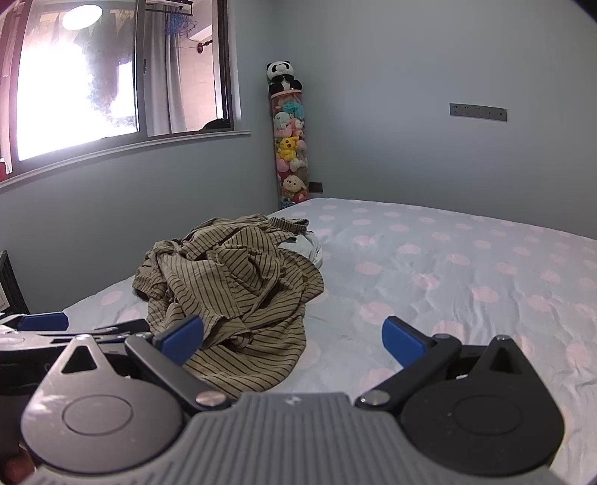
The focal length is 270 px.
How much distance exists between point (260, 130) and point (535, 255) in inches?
69.88

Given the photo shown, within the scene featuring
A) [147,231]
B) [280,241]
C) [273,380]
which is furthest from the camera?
[147,231]

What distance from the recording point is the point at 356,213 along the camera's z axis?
971 mm

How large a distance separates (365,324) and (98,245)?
4.079 feet

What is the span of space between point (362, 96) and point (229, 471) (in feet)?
6.35

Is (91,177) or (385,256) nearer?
(385,256)

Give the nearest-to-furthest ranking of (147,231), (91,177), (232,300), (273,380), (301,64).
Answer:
(273,380) < (232,300) < (91,177) < (147,231) < (301,64)

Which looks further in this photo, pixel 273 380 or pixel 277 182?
pixel 277 182

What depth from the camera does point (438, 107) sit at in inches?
51.06

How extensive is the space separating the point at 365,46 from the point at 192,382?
6.758 feet

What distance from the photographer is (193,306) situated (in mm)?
415

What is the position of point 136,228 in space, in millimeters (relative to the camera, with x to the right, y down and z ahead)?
(-791, -185, 1236)

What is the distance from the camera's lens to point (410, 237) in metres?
0.74

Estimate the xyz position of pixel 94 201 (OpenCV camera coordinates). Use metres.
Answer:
(-0.932, -0.298, 1.046)

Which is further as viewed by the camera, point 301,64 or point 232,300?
point 301,64

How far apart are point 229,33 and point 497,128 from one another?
1.86 m

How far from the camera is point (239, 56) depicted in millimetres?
1538

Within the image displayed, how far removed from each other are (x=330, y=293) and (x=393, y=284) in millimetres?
129

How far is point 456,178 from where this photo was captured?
1364mm

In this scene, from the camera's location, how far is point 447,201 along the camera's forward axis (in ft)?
4.74

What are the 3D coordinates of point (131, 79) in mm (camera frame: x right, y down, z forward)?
(-989, -1124, 1205)

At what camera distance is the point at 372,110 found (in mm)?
1538

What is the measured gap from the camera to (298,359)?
38.5 cm
